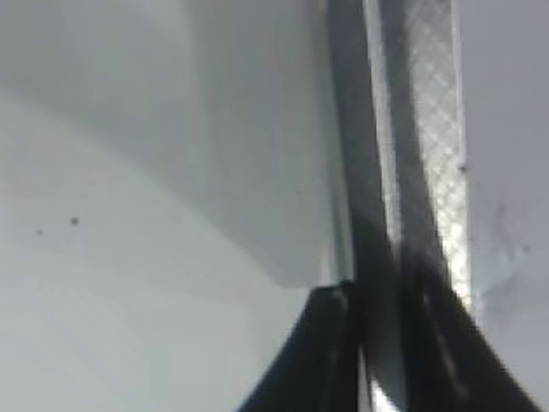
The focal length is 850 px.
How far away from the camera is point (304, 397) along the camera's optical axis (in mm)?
90

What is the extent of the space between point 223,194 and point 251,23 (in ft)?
0.11

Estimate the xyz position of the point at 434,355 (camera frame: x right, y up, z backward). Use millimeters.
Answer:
(18, -17, -97)

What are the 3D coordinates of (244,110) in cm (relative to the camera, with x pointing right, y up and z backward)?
(-0.6, 1.8, -16.2)

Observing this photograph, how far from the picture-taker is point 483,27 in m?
0.16

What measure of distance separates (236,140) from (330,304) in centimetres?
6.2

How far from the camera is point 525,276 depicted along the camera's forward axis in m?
0.19

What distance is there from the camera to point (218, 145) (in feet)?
0.54

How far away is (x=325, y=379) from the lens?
94 mm

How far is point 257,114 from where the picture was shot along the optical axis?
0.16 meters

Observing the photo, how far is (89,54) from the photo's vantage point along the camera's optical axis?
14.6cm

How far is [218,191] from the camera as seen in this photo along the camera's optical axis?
167mm

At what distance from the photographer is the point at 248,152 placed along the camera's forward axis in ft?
0.55

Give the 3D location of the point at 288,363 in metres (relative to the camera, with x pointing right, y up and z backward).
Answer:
(0.002, -0.017, -0.097)
